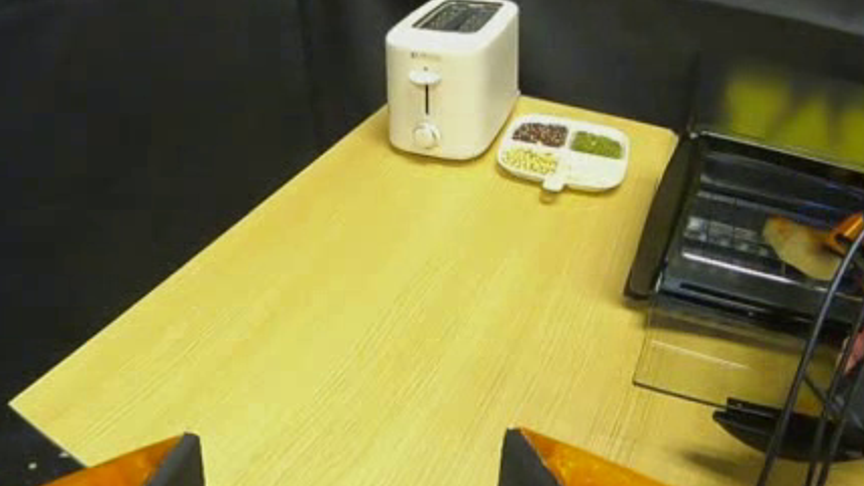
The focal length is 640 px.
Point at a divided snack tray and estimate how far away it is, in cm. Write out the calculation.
Pixel: (564, 150)
Edge pixels: (500, 143), (626, 168)
Size in the image = sqrt((626 - 500)^2 + (168 - 143)^2) = 128 px
Real size: about 16.2 cm
Depth = focal length * real size / size in the image = 640 * 16.2 / 128 = 81.0 cm
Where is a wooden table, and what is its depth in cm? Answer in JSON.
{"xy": [340, 323], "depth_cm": 52.9}
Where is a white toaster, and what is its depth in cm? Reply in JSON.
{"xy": [451, 73], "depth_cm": 70.8}
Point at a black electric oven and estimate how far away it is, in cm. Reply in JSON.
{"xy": [820, 132], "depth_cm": 44.1}
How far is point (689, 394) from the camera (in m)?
0.450
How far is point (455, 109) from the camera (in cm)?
73.3
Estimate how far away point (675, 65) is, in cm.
91.6
